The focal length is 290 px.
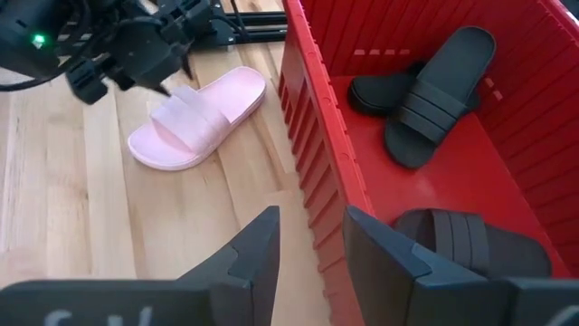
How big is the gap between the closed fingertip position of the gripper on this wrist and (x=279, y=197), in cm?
34.3

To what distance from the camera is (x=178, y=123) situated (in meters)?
0.43

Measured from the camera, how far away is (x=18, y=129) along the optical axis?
419 millimetres

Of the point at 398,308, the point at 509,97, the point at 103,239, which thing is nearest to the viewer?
the point at 398,308

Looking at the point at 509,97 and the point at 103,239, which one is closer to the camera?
the point at 103,239

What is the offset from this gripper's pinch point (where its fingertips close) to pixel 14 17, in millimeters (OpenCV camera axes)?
(-212, -127, 106)

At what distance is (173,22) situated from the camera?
31.2 centimetres

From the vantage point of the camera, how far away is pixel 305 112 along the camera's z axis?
37.8 centimetres

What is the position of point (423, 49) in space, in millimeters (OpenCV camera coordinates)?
(262, -222, 565)

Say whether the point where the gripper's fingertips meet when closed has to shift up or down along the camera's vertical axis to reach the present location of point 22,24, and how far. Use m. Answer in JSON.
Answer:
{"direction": "up", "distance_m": 0.124}

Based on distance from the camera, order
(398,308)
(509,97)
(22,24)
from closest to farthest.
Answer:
(398,308) → (22,24) → (509,97)

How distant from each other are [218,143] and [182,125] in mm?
60

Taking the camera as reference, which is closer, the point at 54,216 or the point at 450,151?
the point at 54,216

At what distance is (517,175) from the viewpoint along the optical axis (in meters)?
0.52

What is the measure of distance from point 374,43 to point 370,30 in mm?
33

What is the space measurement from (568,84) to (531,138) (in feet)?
0.31

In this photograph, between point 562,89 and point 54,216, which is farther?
point 562,89

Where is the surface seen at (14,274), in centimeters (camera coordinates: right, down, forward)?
(-31.3, 12.6, 33.5)

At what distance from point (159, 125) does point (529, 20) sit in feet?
2.01

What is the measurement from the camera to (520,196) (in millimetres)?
518

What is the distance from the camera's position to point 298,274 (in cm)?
40.0

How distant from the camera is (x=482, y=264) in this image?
0.38m

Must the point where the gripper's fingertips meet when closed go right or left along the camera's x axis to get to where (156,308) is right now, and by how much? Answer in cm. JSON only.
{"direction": "left", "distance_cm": 2.6}

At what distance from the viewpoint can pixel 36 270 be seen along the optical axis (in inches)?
13.44

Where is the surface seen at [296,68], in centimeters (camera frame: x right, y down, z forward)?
(1.1, -13.2, 40.5)

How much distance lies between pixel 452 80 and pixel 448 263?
0.49 metres

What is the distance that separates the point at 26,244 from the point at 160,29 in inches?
11.93
